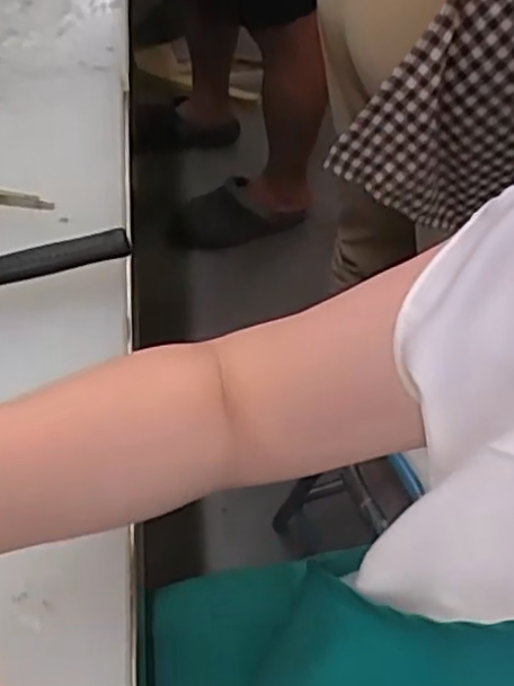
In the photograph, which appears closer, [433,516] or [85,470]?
[433,516]

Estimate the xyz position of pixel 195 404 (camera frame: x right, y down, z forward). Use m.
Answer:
(-0.028, 0.029, 0.351)

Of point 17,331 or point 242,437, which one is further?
point 17,331

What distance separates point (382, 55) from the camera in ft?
3.70

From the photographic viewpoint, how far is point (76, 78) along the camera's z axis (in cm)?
68.0

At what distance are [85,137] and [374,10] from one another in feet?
1.56

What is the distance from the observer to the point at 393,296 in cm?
34.0

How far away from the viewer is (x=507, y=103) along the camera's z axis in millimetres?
733

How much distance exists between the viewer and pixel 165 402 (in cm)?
34.5

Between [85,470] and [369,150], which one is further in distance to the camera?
[369,150]

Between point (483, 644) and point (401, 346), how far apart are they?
0.369 feet

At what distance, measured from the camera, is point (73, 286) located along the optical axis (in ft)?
1.74

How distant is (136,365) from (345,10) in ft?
2.58

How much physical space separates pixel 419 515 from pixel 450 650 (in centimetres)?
5.1

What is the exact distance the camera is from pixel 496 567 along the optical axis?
279mm

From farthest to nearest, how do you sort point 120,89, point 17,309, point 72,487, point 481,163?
point 481,163, point 120,89, point 17,309, point 72,487

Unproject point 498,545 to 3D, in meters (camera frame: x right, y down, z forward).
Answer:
(0.085, 0.072, 0.275)

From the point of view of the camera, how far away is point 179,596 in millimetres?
504

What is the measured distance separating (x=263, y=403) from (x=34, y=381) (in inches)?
10.37

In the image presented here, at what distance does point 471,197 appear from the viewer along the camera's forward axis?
84.3cm

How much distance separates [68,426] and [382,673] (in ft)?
0.54

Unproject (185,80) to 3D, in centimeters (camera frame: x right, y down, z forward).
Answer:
(-17.0, -60.4, 185.5)

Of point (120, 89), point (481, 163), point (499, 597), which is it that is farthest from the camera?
point (481, 163)
